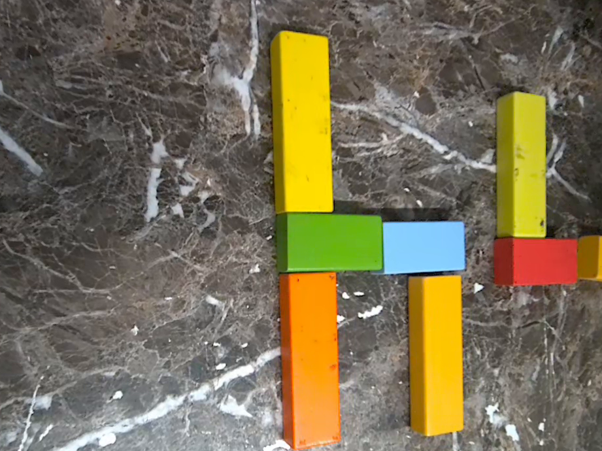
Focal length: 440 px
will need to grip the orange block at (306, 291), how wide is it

It measures about 3.2cm.

